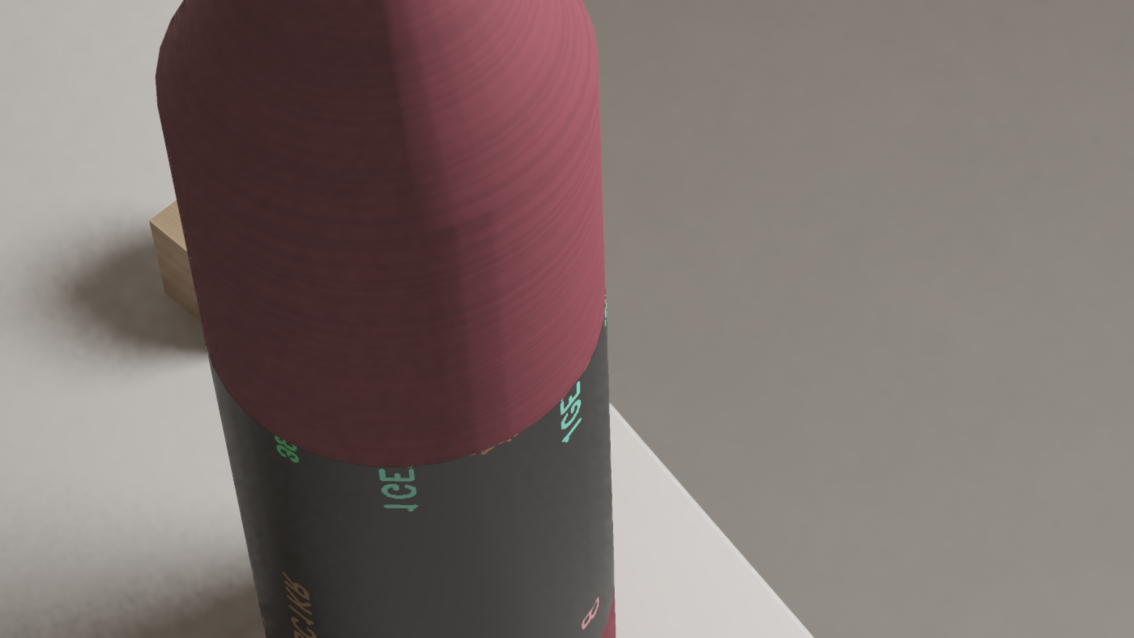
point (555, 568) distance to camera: 71.4 centimeters.
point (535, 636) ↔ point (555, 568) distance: 2.3 centimeters.
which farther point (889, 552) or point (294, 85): Point (889, 552).
